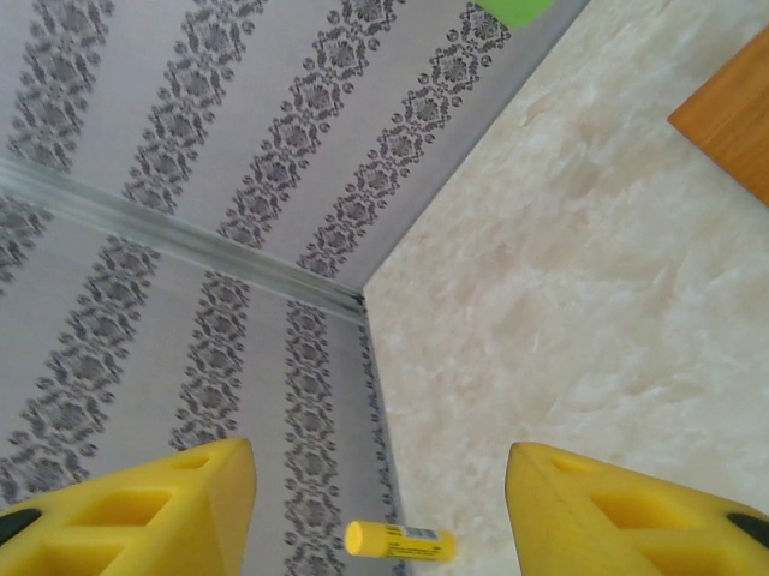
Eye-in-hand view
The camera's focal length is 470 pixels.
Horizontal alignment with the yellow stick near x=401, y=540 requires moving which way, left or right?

right

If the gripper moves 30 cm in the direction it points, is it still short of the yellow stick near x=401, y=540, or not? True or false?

false

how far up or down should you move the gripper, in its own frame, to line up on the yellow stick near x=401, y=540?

29.7 cm down

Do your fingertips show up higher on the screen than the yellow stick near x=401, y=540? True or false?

true

